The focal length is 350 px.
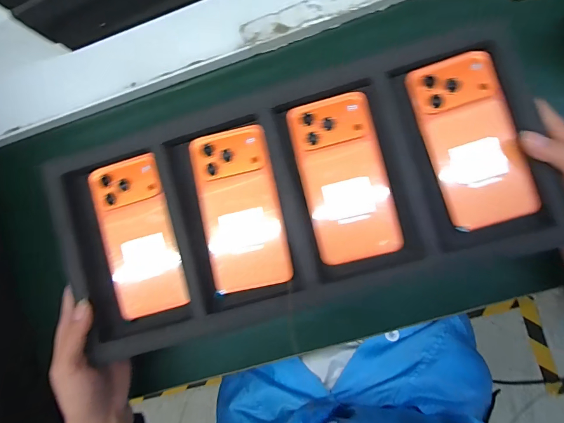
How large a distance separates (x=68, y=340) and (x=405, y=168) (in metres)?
0.36

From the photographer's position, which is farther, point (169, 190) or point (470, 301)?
point (470, 301)

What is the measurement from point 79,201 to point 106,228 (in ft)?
0.13

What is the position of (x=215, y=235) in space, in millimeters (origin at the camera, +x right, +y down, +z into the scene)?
(-68, 25, 364)

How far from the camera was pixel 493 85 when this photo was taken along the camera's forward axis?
335mm

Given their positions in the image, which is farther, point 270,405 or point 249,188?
point 270,405

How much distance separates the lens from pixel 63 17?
0.39 metres

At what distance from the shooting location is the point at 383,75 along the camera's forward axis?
0.34 metres

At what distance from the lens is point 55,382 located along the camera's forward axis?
0.34 metres

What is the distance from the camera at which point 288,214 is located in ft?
1.17

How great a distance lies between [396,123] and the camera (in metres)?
0.34

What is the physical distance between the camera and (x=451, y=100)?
0.34 metres

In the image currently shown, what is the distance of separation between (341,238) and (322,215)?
0.096 feet

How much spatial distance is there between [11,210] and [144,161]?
0.22 m

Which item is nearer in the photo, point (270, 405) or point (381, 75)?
point (381, 75)

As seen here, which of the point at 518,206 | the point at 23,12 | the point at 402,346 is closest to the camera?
the point at 518,206

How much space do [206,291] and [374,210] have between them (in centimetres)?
18.5

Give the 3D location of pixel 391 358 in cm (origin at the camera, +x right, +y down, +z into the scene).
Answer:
(15.1, 20.3, 48.8)

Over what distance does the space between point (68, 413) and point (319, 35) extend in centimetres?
49.3

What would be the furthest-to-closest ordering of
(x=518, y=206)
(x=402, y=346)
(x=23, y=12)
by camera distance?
(x=402, y=346) → (x=23, y=12) → (x=518, y=206)

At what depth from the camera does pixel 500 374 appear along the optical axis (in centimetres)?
109.9

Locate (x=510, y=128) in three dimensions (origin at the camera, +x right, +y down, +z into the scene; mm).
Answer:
(212, -77, 328)

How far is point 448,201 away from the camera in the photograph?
34.1cm
